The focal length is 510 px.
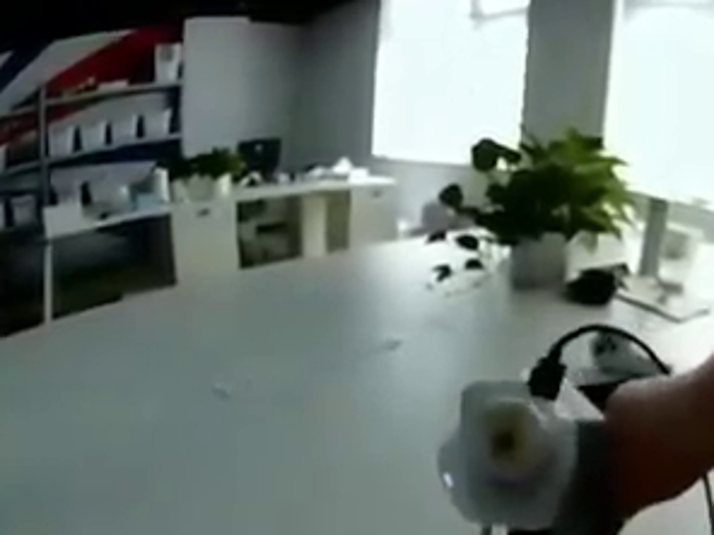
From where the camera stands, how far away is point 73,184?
204.09 inches

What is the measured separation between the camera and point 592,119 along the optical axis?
2835mm

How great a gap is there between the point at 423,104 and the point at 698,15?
2501mm

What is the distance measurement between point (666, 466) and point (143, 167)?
612.4cm

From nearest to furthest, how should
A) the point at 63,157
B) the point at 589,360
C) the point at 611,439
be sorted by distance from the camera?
the point at 611,439, the point at 589,360, the point at 63,157

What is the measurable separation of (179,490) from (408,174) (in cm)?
424.1

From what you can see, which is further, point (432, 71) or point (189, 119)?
point (189, 119)

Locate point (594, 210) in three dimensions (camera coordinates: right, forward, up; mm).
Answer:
(487, 996, 138)

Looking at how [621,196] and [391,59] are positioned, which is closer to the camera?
[621,196]

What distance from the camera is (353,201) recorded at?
361.7cm

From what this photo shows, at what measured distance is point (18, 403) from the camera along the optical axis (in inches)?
25.84

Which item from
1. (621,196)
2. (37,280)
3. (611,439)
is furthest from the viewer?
(37,280)

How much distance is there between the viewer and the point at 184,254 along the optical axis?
10.468 ft

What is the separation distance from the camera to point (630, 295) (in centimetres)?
101.6

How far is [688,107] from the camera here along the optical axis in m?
2.32

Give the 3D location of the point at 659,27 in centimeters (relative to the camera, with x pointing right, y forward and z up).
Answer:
(161.1, 239.1, 153.1)

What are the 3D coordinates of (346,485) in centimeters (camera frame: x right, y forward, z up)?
(-1.5, 45.5, -20.4)

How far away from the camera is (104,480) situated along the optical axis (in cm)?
47.5

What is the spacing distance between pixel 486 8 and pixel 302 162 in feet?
10.35

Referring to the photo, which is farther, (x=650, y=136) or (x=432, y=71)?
(x=432, y=71)

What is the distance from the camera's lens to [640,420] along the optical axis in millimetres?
215

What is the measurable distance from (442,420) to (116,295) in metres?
3.90

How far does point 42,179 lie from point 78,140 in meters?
0.57
